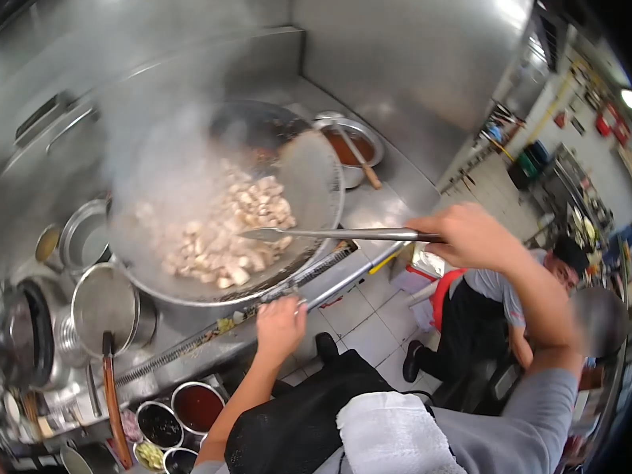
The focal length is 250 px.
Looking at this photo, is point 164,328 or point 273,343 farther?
point 164,328

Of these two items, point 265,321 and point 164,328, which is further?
point 164,328

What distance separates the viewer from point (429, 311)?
1395 millimetres

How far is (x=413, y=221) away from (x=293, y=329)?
305mm

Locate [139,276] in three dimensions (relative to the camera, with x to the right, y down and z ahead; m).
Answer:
(-0.412, 0.093, 0.462)

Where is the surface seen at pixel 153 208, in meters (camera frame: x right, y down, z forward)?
(-0.476, -0.087, 0.604)

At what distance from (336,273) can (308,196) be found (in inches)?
10.77

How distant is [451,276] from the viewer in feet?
4.10

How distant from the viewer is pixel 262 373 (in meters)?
0.42

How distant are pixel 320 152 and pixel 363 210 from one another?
360mm

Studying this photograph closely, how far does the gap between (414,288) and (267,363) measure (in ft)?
4.80

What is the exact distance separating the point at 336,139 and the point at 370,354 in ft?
4.33

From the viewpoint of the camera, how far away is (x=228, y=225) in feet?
2.06

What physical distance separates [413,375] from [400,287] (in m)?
0.65

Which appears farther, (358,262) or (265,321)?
(358,262)

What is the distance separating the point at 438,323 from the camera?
48.63 inches

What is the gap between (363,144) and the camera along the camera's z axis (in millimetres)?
899

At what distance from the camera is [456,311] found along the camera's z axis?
3.538ft

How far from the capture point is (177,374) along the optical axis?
1.953 feet

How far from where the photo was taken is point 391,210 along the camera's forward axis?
0.99 meters

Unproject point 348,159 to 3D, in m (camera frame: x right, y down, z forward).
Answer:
(0.150, -0.341, 1.048)
